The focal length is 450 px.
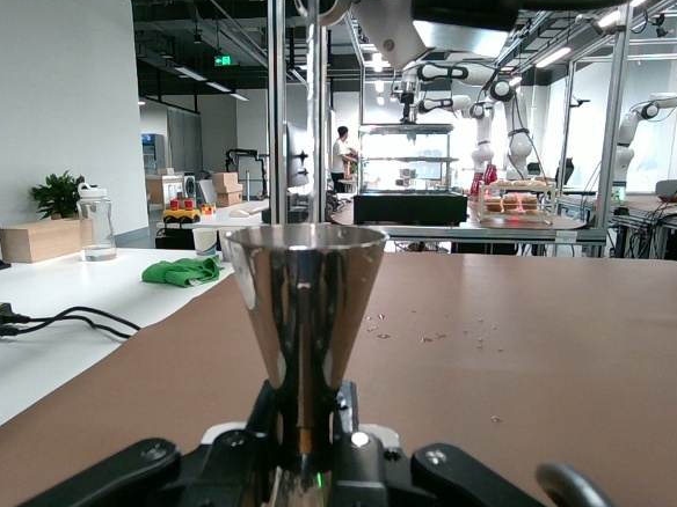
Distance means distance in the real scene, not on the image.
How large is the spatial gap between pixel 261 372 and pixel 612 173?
1757 mm

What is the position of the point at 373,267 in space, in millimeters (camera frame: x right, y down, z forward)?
(10, 4, 124)

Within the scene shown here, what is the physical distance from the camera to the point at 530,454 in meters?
0.389

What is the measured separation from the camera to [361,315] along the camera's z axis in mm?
128

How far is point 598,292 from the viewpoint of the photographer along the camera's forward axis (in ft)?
2.949

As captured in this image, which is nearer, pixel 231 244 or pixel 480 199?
pixel 231 244

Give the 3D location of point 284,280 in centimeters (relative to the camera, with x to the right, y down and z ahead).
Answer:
(-1.4, 0.7, 11.5)

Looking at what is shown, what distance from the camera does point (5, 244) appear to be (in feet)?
3.880

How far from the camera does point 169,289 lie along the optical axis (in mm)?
941

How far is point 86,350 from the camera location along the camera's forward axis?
62.8cm

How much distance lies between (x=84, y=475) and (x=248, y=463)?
0.122 feet

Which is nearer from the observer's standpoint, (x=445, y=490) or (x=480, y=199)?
(x=445, y=490)

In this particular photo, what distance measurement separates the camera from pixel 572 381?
0.523 m

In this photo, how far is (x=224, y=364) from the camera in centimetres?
56.5

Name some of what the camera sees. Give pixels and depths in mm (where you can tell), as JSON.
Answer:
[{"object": "jigger", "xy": [306, 300], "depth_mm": 116}, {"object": "stream", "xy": [310, 97]}]

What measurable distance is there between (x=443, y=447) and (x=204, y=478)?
60 mm

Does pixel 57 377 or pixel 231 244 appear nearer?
pixel 231 244

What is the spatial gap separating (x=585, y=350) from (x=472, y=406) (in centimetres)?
25.3
